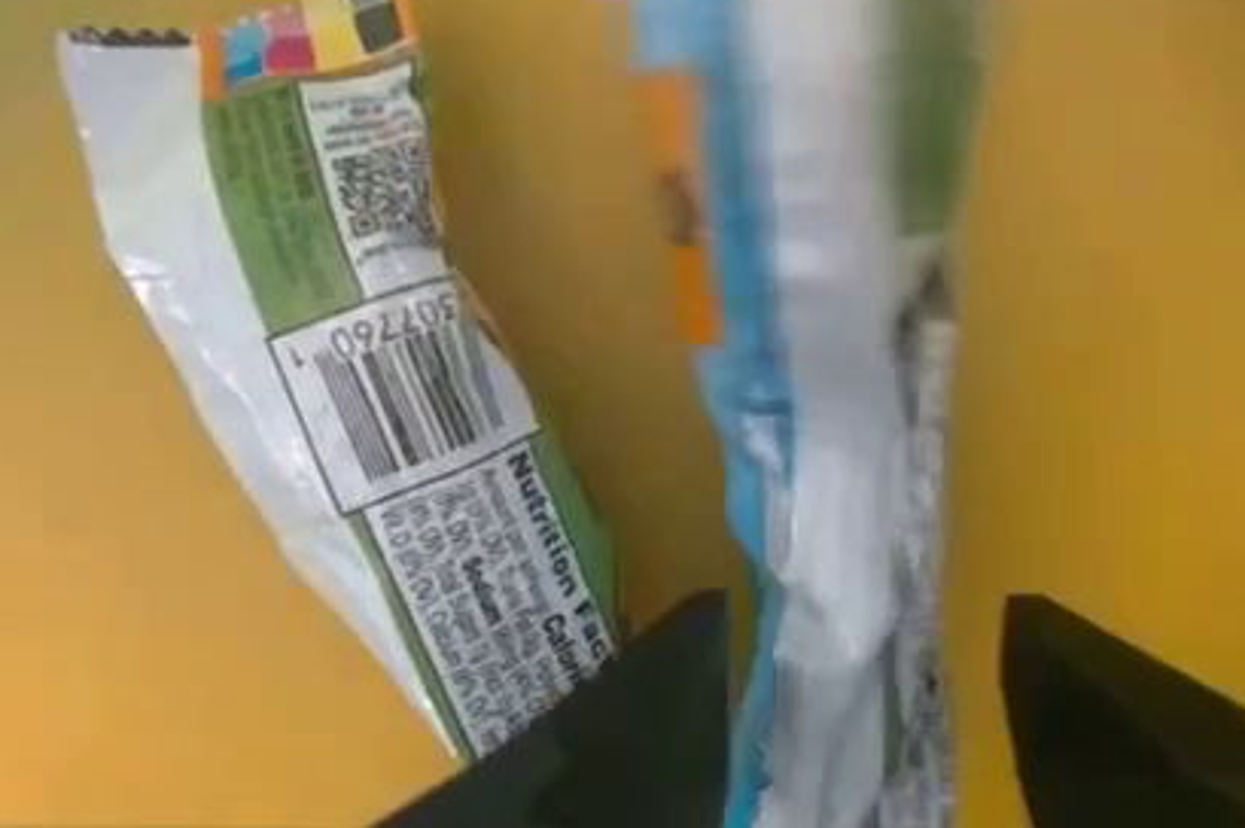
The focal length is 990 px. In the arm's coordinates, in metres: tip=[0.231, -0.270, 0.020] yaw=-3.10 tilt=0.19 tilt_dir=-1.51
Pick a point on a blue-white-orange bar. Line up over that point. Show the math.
Blue-white-orange bar: pixel (820, 412)
Spot straight below the gripper: (866, 658)
Offset right in the picture ≈ -0.006 m
Offset up in the picture ≈ 0.027 m
Picture right, in the arm's axes = (cos(yaw), sin(yaw)) = (cos(-3.10), sin(-3.10)) = (-0.999, -0.042)
Picture up, in the arm's axes = (-sin(yaw), cos(yaw)) = (0.042, -0.999)
Move = offset right × picture right + offset up × picture up = -0.006 × (-0.999, -0.042) + 0.027 × (0.042, -0.999) = (0.007, -0.027) m
New position = tip + move = (0.231, -0.270) + (0.007, -0.027) = (0.238, -0.297) m
Distance to move = √(0.007² + (-0.027)²) = 0.028 m
Lined up before moving (within 0.02 m)? 0.028 ≥ 0.02, so no
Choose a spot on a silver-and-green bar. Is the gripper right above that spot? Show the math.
Silver-and-green bar: pixel (363, 382)
Spot straight below the gripper: (866, 658)
Offset right in the picture ≈ -0.053 m
Offset up in the picture ≈ 0.030 m
Picture right, in the arm's axes = (cos(yaw), sin(yaw)) = (cos(-3.10), sin(-3.10)) = (-0.999, -0.042)
Picture up, in the arm's axes = (-sin(yaw), cos(yaw)) = (0.042, -0.999)
Move = offset right × picture right + offset up × picture up = -0.053 × (-0.999, -0.042) + 0.030 × (0.042, -0.999) = (0.054, -0.028) m
New position = tip + move = (0.231, -0.270) + (0.054, -0.028) = (0.285, -0.298) m
Distance to move = √(0.054² + (-0.028)²) = 0.061 m
Lined up (within 0.02 m)? 0.061 ≥ 0.02, so no
